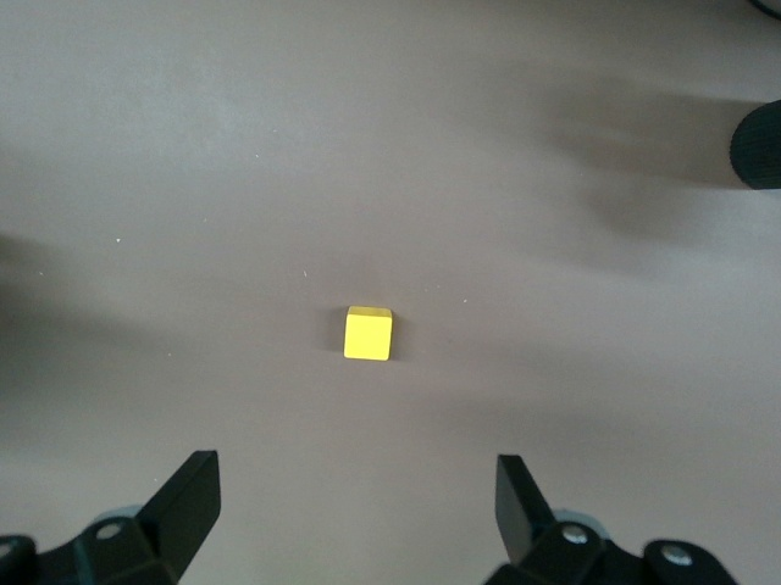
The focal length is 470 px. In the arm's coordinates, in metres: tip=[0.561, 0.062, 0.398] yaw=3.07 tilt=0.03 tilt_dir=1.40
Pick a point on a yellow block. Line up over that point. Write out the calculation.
Yellow block: at (367, 335)
Going straight down, the gripper lands at: (381, 297)
Gap right in the image: about -0.015 m
Gap up in the image: about -0.036 m
Image right, in the arm's axes = (cos(yaw), sin(yaw)) = (cos(3.07), sin(3.07)) = (-0.997, 0.072)
Image up, in the arm's axes = (-sin(yaw), cos(yaw)) = (-0.072, -0.997)
Move = gap right * image right + gap up * image up = -0.015 * (-0.997, 0.072) + (-0.036) * (-0.072, -0.997) = (0.018, 0.035) m
New position = tip + move = (0.561, 0.062) + (0.018, 0.035) = (0.579, 0.097) m
Length of the move = sqrt(0.018^2 + 0.035^2) = 0.039 m
Lined up to begin with (within 0.02 m)? 0.039 >= 0.02, so no
